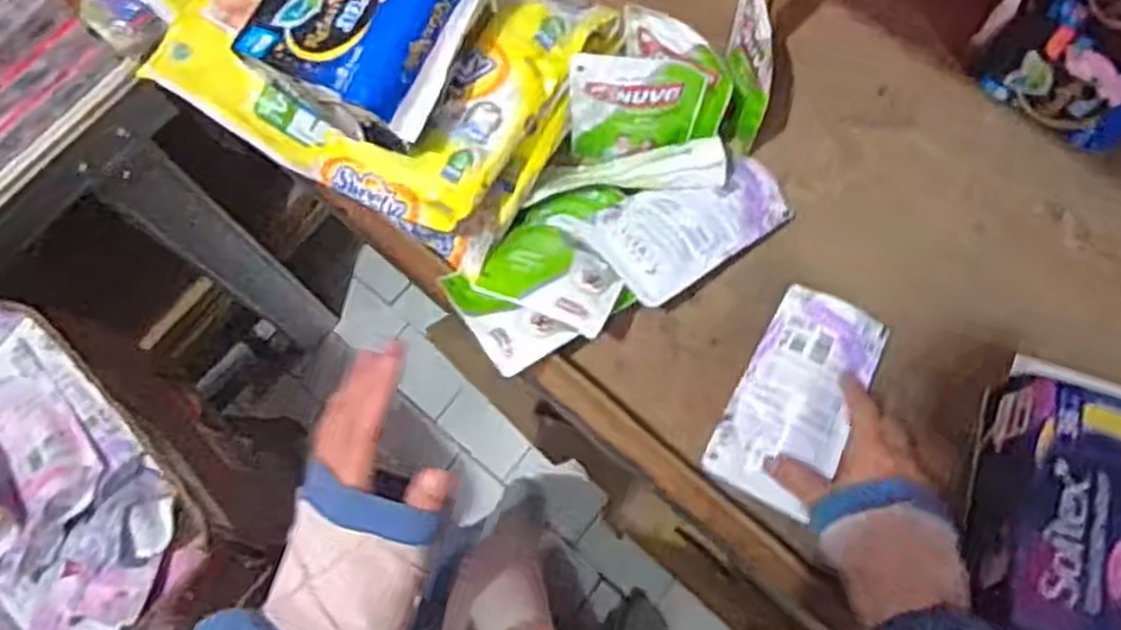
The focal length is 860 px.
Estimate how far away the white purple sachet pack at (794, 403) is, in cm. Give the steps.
Edge pixels: (849, 303), (750, 498)
Actual size ≈ 15.7 cm
Size in the image = √((849 − 750)² + (498 − 303)²) = 219 px
Depth = focal length × actual size / size in the image = 860 × 15.7 / 219 = 61.7 cm
